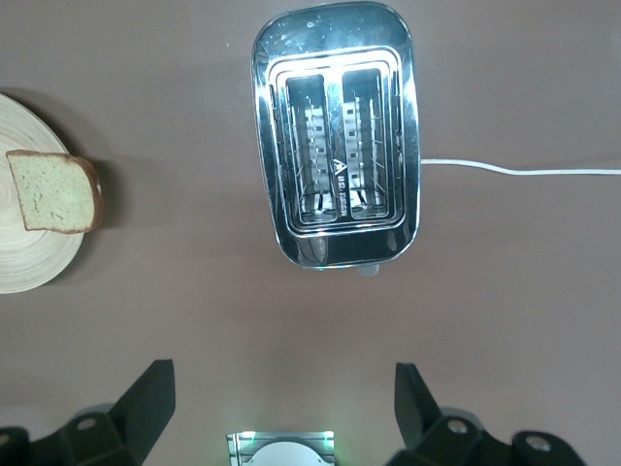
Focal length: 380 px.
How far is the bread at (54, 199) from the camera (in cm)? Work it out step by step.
True size: about 10.9 cm
Edges: (54, 153), (54, 230)
Size in pixels = 230 - 153 = 77 px
Distance from the camera = focal length * true size / size in pixels = 380 * 10.9 / 77 = 53.8 cm
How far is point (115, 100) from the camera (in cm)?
52.9
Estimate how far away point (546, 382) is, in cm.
63.8
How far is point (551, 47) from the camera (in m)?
0.493
